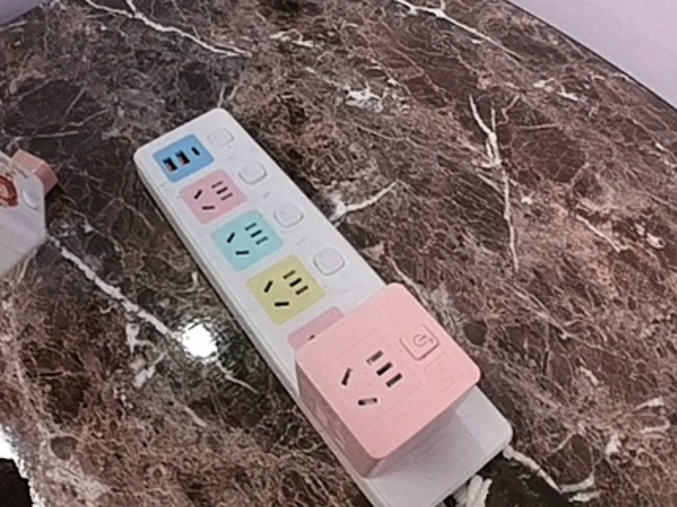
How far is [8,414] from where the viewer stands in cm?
28.0

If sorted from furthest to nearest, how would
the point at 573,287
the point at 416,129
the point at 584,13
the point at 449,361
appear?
the point at 584,13 > the point at 416,129 > the point at 573,287 > the point at 449,361

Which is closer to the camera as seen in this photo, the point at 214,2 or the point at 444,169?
the point at 444,169

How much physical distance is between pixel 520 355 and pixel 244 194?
0.202m

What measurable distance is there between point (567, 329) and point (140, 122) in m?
0.361

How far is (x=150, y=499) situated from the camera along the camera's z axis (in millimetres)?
264

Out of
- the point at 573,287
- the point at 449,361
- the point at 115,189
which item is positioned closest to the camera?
the point at 449,361

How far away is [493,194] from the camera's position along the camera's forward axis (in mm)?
387

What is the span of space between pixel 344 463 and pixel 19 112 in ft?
1.355

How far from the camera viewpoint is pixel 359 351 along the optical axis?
223mm

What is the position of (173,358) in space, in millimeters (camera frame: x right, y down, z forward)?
(-98, 64, 310)

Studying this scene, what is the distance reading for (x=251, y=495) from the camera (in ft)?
0.886

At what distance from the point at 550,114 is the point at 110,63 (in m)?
0.408

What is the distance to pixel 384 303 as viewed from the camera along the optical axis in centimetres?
23.6

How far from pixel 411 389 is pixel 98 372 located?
19.7 cm

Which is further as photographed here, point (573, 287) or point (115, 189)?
point (115, 189)

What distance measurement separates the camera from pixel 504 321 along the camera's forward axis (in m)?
0.332

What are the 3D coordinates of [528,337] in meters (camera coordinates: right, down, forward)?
(0.121, 0.053, 0.327)

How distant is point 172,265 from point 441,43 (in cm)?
32.6

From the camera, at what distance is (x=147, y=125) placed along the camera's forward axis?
1.363ft

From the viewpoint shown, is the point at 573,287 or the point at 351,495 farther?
the point at 573,287

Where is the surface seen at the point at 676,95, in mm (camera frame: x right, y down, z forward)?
(347, -151, 460)

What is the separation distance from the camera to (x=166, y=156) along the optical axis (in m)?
0.356
